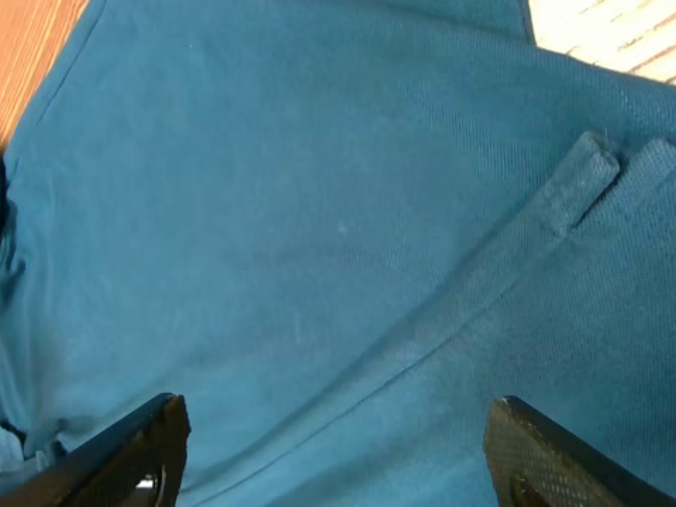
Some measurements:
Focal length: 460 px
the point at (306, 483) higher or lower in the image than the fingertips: Lower
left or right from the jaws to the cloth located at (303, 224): Left
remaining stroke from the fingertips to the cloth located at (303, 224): 0.143 m
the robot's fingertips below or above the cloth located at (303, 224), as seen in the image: Below
